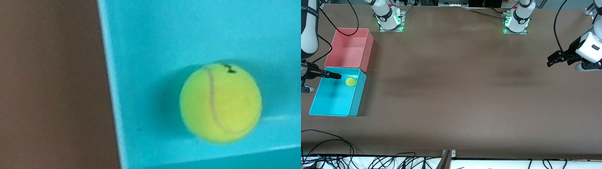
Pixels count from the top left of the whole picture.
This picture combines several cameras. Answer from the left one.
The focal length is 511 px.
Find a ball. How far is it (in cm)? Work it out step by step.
Location: (220, 101)
Edges: (179, 103), (261, 103)
Size in pixels = 261 - 179 = 82 px
Real size ≈ 6.4 cm
Depth = focal length * real size / size in pixels = 511 * 6.4 / 82 = 39.9 cm
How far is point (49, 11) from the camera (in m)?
0.423
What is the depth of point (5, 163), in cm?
46.5
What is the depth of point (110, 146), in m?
0.467
